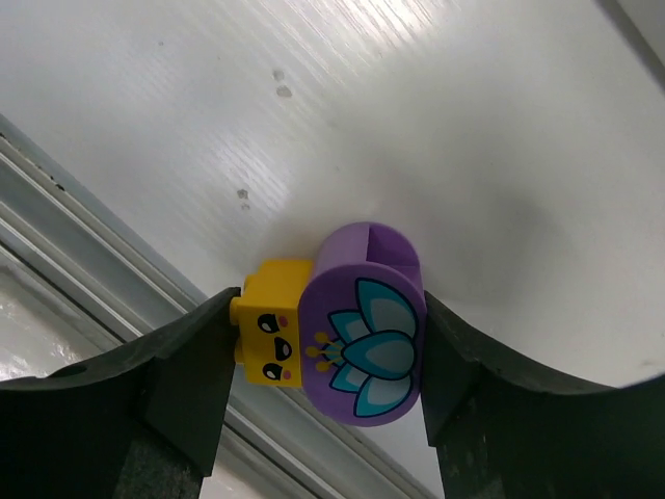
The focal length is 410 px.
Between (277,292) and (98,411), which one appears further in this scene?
(277,292)

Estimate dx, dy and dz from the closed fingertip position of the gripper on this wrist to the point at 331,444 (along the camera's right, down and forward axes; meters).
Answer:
(0.001, 0.078, 0.050)

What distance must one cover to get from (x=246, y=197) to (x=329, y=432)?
0.398 feet

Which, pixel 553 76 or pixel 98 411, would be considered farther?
pixel 553 76

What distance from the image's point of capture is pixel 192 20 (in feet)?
0.41

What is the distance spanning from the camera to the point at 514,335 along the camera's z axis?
0.498ft

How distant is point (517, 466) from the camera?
2.48 inches

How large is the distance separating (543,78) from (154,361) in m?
0.13

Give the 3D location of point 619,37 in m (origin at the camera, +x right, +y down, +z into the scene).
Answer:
(0.077, -0.058, 0.112)

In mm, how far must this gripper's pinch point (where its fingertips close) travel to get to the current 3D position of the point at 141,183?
81

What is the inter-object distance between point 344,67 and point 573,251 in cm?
9.7

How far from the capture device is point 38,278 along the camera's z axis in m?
0.18

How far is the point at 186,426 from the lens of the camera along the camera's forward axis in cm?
9.6

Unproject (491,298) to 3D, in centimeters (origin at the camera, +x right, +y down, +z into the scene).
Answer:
(5.5, 1.9, 14.8)

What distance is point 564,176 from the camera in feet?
0.42

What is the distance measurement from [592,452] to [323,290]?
0.08 metres

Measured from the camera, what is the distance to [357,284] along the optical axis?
0.12 metres

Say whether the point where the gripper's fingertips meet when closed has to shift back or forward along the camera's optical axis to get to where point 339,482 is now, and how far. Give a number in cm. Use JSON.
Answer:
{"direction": "forward", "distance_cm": 6.0}

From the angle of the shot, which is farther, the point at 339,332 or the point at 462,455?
the point at 339,332

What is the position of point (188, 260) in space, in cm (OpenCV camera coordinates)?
(-6.0, 0.5, 16.1)

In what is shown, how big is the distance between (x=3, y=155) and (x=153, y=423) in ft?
0.48

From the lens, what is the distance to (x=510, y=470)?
2.59 inches

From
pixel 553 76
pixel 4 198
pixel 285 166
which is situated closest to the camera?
pixel 553 76

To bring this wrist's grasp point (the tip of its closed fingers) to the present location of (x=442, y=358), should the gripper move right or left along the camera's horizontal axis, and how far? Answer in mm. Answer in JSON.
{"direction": "right", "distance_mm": 31}

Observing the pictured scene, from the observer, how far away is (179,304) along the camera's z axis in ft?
0.58

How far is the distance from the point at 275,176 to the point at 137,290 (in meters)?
0.09

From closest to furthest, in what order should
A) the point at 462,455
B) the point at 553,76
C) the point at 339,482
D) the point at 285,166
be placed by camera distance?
the point at 462,455 < the point at 553,76 < the point at 285,166 < the point at 339,482
